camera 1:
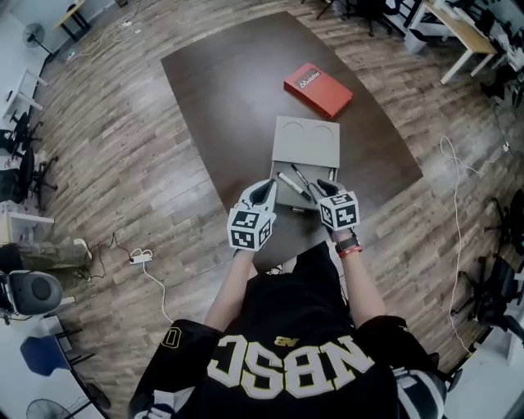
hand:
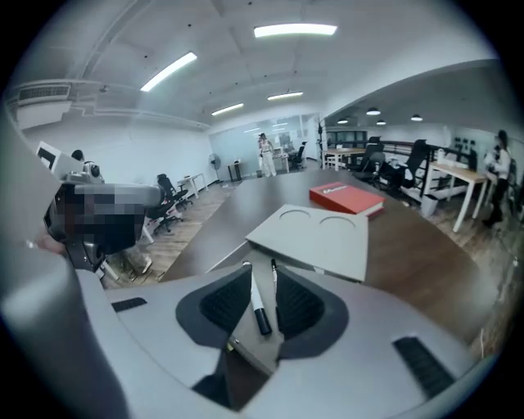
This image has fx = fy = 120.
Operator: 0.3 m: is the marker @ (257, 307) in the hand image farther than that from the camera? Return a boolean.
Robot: false
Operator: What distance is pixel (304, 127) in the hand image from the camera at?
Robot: 4.67 m
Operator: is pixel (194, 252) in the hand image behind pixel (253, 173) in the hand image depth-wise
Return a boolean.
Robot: false
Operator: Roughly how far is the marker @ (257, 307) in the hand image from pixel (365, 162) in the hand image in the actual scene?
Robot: 2.92 m
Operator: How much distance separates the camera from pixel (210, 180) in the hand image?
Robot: 5.52 m
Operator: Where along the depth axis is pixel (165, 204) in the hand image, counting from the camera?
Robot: 2.27 m
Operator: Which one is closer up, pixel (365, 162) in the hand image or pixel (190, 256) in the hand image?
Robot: pixel (190, 256) in the hand image
